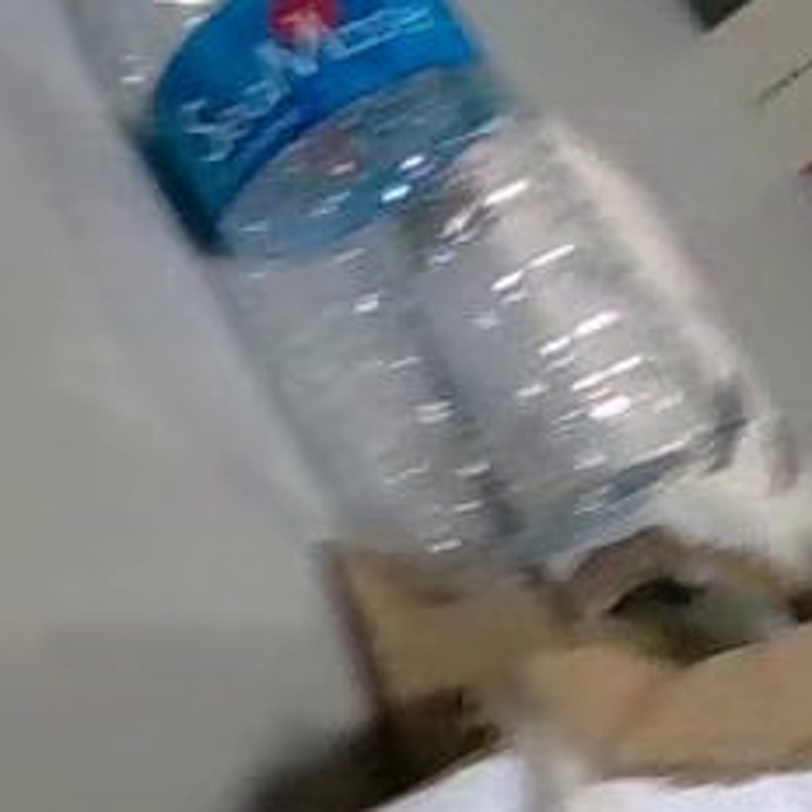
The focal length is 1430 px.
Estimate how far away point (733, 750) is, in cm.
19.1
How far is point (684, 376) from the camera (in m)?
0.21
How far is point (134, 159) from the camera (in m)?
0.21
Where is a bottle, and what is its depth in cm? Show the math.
Pixel: (488, 386)
Opposite edges: (174, 205), (468, 29)
Size in pixels = √((468 − 174)² + (205 − 29)²) = 343 px
Physical size ≈ 5.1 cm
Distance = focal length × physical size ÷ size in pixels = 1430 × 5.1 ÷ 343 = 21.3 cm
